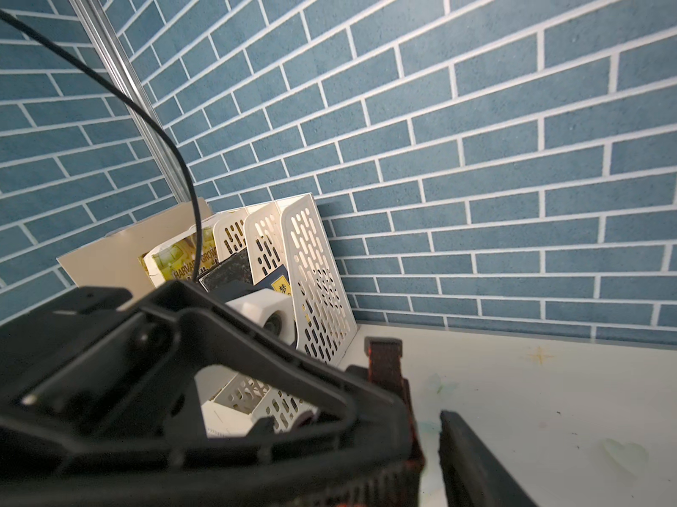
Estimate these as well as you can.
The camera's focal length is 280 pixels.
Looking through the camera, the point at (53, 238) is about 53.5 cm away.
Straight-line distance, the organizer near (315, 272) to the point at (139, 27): 54.3 cm.
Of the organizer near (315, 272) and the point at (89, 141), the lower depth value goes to the organizer near (315, 272).
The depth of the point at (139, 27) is 56.0 cm.
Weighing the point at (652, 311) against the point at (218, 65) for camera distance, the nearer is the point at (652, 311).
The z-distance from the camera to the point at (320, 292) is 48.2 cm.
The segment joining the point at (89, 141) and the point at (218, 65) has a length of 31.0 cm.
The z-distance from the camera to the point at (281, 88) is 47.3 cm.
